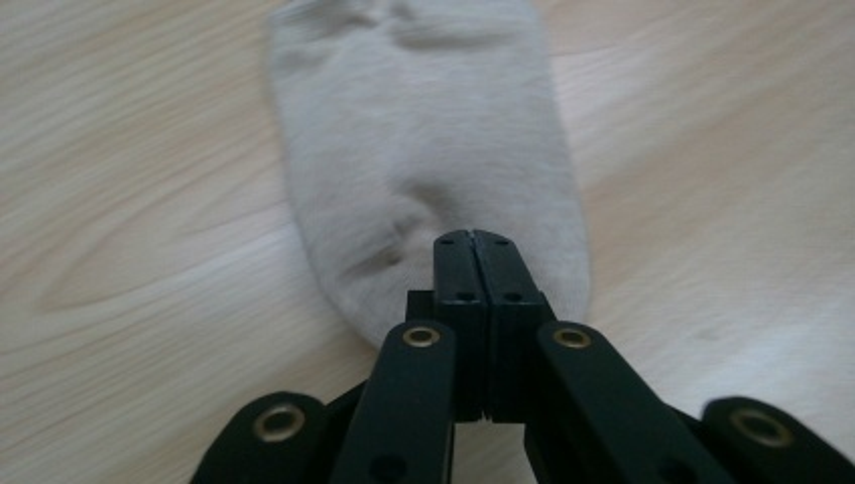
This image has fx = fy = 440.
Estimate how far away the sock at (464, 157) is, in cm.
13.0
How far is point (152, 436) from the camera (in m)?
0.112
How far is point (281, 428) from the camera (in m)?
0.057
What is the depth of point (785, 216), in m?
0.128
